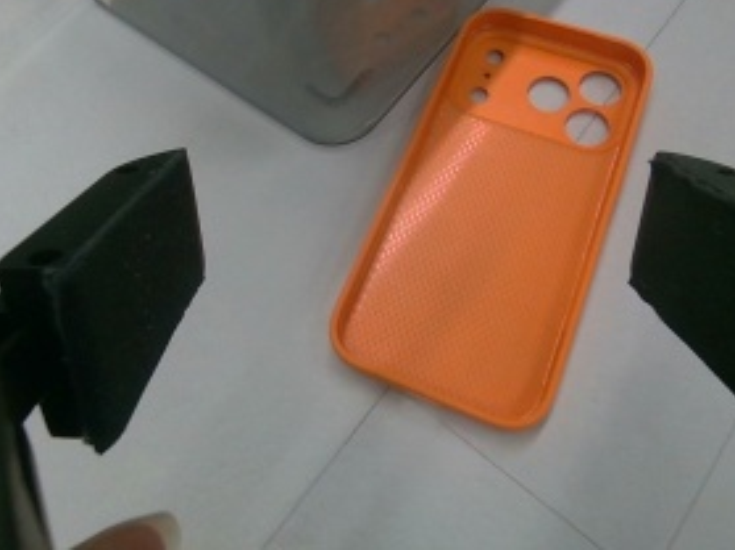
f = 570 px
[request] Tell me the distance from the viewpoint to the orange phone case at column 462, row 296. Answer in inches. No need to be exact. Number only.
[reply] 8
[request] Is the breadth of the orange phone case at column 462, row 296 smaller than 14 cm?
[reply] yep
